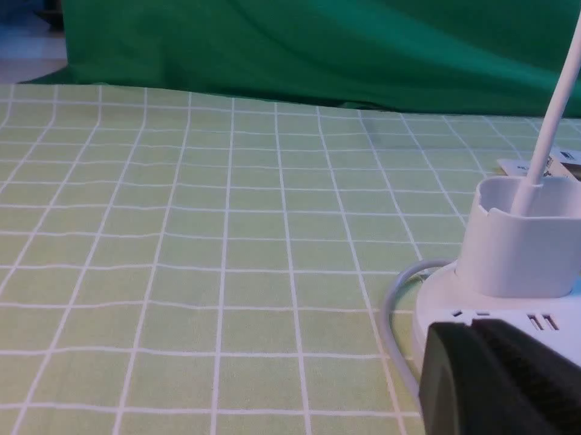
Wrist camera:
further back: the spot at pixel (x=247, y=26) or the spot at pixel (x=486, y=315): the spot at pixel (x=247, y=26)
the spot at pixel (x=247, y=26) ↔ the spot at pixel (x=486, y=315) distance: 17 inches
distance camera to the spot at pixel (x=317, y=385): 12 inches
